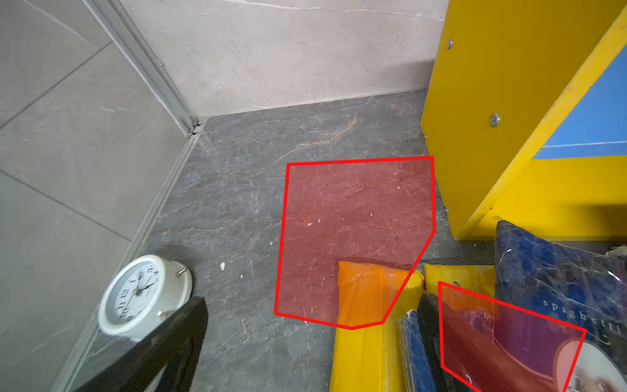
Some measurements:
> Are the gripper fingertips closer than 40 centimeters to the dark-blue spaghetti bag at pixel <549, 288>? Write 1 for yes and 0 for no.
1
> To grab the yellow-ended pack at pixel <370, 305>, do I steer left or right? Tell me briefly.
Right, no doubt.
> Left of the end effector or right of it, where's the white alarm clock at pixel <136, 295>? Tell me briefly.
Left, judging by the image.
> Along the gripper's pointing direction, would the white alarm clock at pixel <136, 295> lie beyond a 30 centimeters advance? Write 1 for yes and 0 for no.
0
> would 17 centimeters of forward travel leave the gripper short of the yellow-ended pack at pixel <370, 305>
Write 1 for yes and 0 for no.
0
